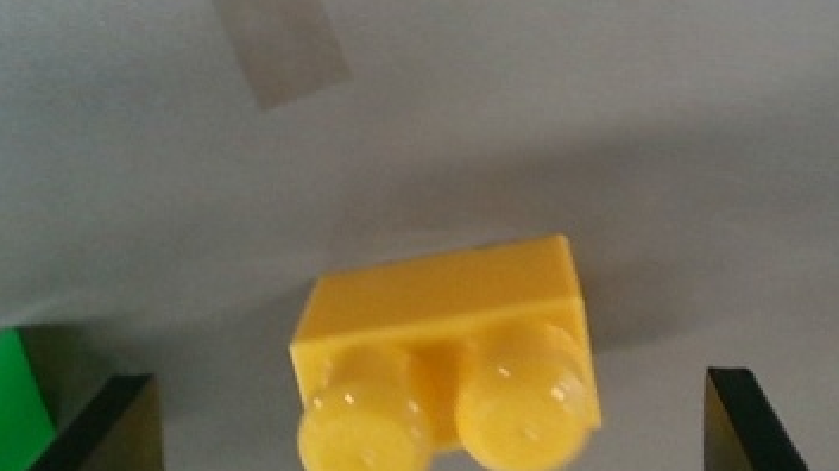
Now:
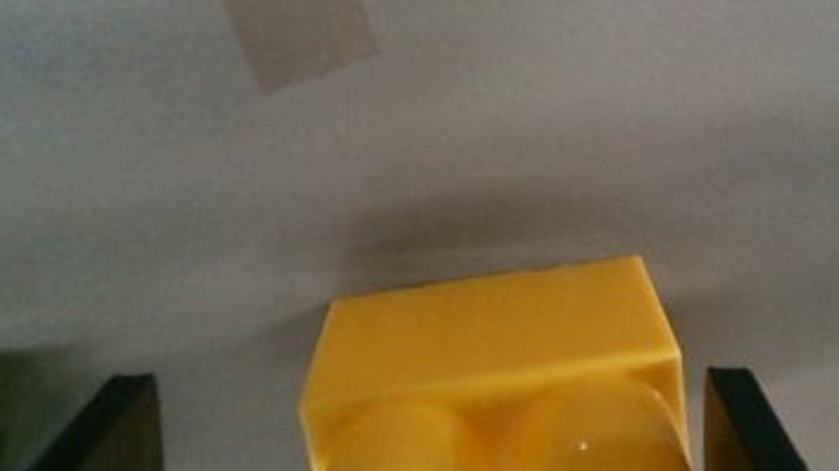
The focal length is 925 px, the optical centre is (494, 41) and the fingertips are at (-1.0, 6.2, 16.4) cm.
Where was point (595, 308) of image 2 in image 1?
[519, 271]
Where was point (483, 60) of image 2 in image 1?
[434, 80]
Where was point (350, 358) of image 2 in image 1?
[331, 312]
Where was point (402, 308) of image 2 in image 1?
[373, 276]
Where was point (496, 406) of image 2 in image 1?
[440, 344]
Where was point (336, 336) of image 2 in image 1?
[321, 298]
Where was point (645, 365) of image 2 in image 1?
[553, 310]
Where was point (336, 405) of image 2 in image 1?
[319, 346]
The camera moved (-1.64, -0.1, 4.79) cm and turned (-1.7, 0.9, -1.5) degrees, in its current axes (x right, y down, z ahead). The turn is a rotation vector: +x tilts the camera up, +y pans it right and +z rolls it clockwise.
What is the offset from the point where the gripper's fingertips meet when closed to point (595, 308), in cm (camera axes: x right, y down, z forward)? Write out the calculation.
Match in image 1: (519, 271)
Lens distortion: small
With the camera's turn undone = (519, 271) rotated by (1.7, -0.9, 1.5) degrees = (499, 242)
Shift in x = 499 - 595 = -96 px
Pixels from centre = 499 - 494 = 5 px
Depth = (focal length * move right - pixels from centre * move ahead) / shift = (925 * (-1.64) - 5 * 4.79) / (-96) = (-1517 - 23.95) / (-96) = -1540.95 / (-96) = 16.1 cm
Right of the camera = (x - centre x) * depth / focal length = (595 - 494) * 16.1 / 925 = 1.8 cm
Down from the camera = (y - centre y) * depth / focal length = (308 - 41) * 16.1 / 925 = 4.6 cm
Offset = (right, down, depth) - fingertips = (1.8, 4.6, 16.1) - (-1.0, 6.2, 16.4) = (2.8, -1.6, -0.3) cm
Between the fingers? maybe
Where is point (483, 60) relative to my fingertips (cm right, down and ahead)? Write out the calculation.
Match in image 1: (434, 80)
Lens distortion: small
With the camera's turn undone = (434, 80) rotated by (1.7, -0.9, 1.5) degrees = (419, 51)
Shift in x = 419 - 483 = -64 px
Pixels from centre = 419 - 494 = -75 px
Depth = (focal length * move right - pixels from centre * move ahead) / shift = (925 * (-1.64) - (-75) * 4.79) / (-64) = (-1517 - (-359.25)) / (-64) = -1157.75 / (-64) = 18.1 cm
Right of the camera = (x - centre x) * depth / focal length = (483 - 494) * 18.1 / 925 = -0.2 cm
Down from the camera = (y - centre y) * depth / focal length = (60 - 41) * 18.1 / 925 = 0.4 cm
Offset = (right, down, depth) - fingertips = (-0.2, 0.4, 18.1) - (-1.0, 6.2, 16.4) = (0.8, -5.8, 1.7) cm
Between the fingers? no
